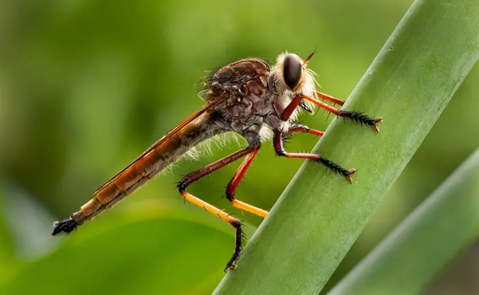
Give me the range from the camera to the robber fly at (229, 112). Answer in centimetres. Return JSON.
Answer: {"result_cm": 6.9}
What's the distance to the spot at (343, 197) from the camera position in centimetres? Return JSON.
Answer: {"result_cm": 4.0}
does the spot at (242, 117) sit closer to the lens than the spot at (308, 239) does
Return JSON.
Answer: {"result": false}
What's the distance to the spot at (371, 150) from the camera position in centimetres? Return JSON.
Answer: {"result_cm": 4.0}
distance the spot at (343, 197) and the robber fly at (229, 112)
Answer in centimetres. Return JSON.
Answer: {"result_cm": 3.0}
